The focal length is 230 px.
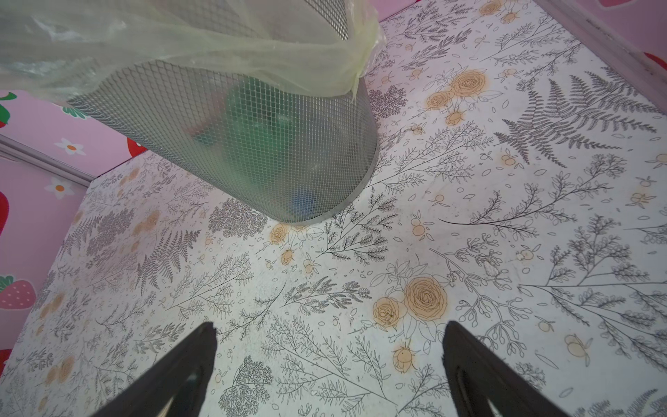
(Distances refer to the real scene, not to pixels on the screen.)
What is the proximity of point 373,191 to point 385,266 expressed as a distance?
0.299ft

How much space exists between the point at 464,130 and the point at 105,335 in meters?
0.638

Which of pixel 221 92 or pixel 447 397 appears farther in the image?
pixel 447 397

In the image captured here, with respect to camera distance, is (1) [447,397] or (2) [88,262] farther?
(2) [88,262]

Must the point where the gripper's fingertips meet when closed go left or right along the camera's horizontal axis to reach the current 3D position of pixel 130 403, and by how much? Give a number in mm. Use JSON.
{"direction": "left", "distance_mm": 49}

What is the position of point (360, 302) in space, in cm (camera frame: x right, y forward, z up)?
(3.3, 25.3, -10.1)

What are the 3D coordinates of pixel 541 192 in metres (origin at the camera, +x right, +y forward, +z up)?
(0.206, 0.226, 0.010)

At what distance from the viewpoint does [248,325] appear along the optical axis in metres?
0.297

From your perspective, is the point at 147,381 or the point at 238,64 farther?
the point at 238,64

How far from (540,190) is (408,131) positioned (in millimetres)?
156

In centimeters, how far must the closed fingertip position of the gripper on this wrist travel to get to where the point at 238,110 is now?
14.5

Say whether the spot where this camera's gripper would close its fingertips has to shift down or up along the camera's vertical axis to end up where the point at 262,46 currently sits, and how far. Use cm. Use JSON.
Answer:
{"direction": "up", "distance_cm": 12.7}

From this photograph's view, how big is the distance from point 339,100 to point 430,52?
254 mm

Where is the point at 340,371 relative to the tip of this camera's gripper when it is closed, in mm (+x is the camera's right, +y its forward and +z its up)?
(12, 140, -108)

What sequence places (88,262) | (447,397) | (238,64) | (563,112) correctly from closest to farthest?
(238,64) < (447,397) < (563,112) < (88,262)

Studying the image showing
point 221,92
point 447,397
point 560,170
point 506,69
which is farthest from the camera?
point 506,69

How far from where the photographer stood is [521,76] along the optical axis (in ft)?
0.933

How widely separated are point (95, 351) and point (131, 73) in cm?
49.9

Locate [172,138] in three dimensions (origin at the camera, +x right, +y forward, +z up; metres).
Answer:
(-0.115, 0.171, 0.044)

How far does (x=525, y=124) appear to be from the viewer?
260mm

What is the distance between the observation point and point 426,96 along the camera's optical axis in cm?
33.2

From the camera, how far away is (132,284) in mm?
429

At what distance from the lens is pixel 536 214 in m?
0.221

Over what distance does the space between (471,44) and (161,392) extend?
45.5 centimetres

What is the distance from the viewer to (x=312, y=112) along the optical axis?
19.1 cm

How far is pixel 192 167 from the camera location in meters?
0.208

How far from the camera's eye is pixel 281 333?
0.275m
